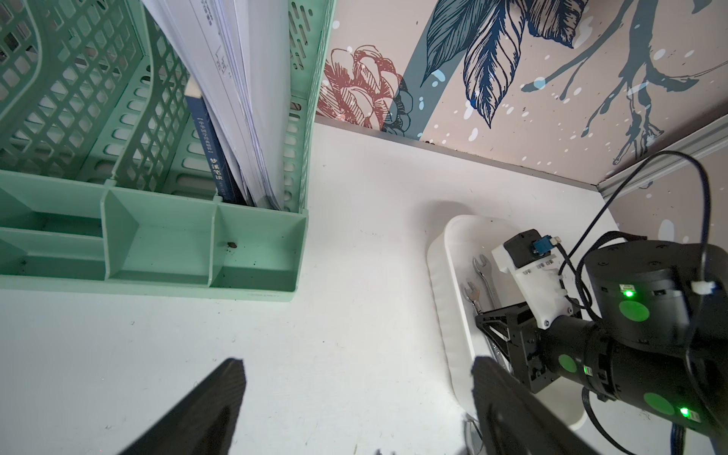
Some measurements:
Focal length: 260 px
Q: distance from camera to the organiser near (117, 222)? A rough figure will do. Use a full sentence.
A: The camera sees the organiser near (117, 222) at a depth of 227mm.
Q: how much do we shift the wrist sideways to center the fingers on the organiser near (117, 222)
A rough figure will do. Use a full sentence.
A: Laterally, the organiser near (117, 222) lies away from the gripper tips by 215mm to the left.
